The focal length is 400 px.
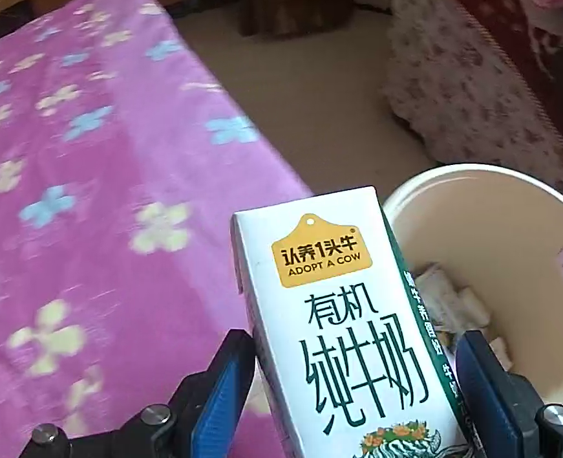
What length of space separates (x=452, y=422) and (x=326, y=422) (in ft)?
0.104

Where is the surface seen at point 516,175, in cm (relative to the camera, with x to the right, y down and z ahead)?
(24.3, -5.8, 35.9)

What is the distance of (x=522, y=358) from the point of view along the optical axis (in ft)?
1.426

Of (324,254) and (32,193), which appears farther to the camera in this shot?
(32,193)

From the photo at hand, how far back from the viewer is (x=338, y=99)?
1040mm

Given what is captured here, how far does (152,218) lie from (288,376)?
0.166 meters

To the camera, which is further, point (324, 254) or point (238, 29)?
point (238, 29)

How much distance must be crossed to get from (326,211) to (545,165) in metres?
0.612

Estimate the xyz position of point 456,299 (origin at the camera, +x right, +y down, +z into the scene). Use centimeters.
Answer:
(22.5, 9.3, 47.4)

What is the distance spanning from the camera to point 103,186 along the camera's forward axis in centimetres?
25.1

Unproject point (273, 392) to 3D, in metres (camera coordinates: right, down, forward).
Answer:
(-0.003, 0.041, 0.095)

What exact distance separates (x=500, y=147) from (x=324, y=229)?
0.674 m

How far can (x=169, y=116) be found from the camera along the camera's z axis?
294mm

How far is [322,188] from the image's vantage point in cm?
84.5

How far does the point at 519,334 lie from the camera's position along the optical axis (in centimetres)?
44.9

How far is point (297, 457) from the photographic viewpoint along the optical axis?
83 millimetres

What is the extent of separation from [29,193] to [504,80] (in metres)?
0.679

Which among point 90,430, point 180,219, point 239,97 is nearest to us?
point 90,430

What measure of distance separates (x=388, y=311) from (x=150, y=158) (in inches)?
8.51

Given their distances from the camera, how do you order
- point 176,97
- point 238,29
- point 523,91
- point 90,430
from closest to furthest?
point 90,430 → point 176,97 → point 523,91 → point 238,29

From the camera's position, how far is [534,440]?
2.31 inches

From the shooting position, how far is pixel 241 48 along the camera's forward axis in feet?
4.082

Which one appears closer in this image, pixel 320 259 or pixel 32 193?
pixel 320 259
